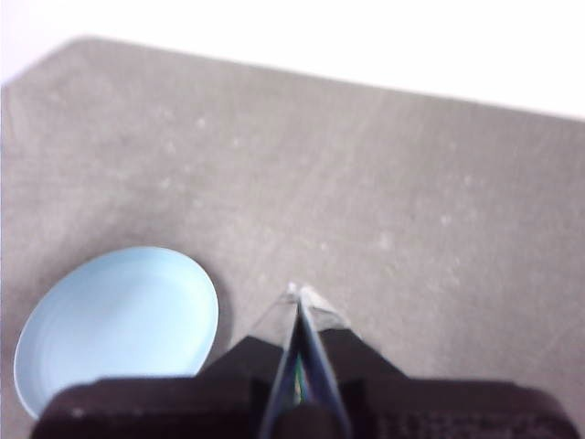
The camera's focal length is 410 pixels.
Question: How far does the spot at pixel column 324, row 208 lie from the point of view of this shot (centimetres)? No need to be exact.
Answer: 55 centimeters

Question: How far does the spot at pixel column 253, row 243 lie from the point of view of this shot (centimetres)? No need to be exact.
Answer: 51 centimeters

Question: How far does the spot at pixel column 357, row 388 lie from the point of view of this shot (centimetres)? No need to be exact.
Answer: 6 centimeters

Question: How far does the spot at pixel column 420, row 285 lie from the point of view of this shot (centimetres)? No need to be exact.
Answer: 46 centimeters

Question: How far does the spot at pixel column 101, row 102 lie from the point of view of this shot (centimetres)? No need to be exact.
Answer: 73 centimeters

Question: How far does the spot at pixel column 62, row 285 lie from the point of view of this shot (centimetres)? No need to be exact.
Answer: 45 centimeters

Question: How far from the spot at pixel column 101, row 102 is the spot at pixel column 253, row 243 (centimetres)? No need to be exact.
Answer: 44 centimeters

